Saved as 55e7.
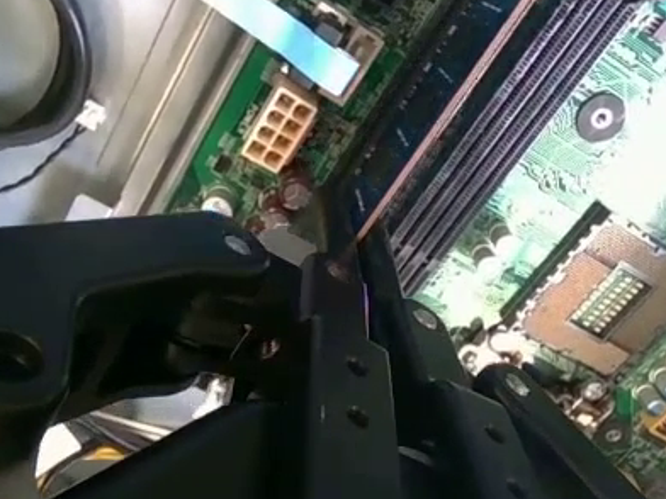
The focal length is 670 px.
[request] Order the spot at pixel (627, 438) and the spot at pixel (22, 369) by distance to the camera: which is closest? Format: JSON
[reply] {"result": "spot at pixel (22, 369)"}
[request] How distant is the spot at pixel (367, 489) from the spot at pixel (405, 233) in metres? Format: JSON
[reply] {"result_m": 0.104}
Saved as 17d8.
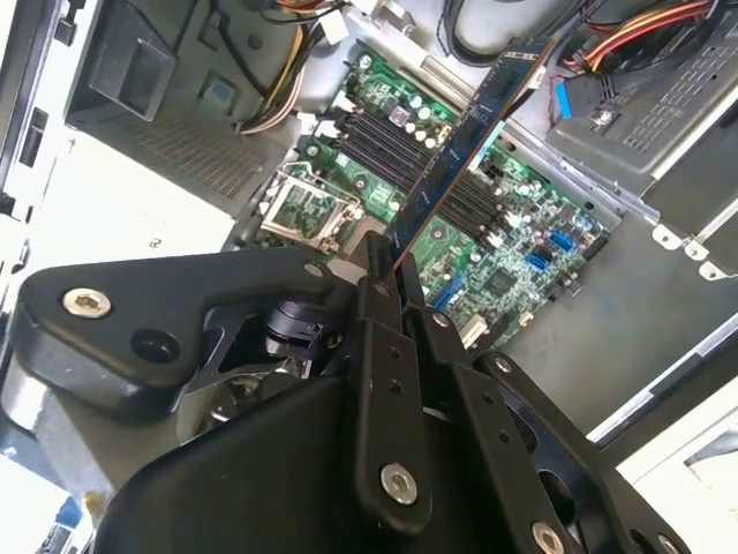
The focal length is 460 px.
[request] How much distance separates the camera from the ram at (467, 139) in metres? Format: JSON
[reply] {"result_m": 0.138}
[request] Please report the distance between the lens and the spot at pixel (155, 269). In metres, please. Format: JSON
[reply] {"result_m": 0.084}
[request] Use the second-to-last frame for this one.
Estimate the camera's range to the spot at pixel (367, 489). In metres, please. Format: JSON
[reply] {"result_m": 0.071}
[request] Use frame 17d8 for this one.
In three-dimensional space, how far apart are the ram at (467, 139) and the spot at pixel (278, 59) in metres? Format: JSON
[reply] {"result_m": 0.230}
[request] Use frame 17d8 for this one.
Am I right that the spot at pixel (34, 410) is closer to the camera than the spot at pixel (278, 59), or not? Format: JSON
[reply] {"result": true}
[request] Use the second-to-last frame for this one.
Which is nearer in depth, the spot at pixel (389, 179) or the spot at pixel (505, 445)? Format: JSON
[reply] {"result": "spot at pixel (505, 445)"}
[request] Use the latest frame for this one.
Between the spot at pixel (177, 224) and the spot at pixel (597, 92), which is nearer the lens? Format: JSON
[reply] {"result": "spot at pixel (177, 224)"}
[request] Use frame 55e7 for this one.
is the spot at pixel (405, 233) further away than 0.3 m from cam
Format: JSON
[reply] {"result": false}
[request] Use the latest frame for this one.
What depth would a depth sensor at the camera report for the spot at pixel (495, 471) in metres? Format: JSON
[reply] {"result_m": 0.072}
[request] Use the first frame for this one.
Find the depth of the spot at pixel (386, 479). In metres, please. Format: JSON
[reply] {"result_m": 0.074}
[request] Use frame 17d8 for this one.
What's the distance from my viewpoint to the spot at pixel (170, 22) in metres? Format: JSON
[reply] {"result_m": 0.304}
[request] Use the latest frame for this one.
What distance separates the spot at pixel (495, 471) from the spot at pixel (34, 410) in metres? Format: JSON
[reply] {"result_m": 0.072}
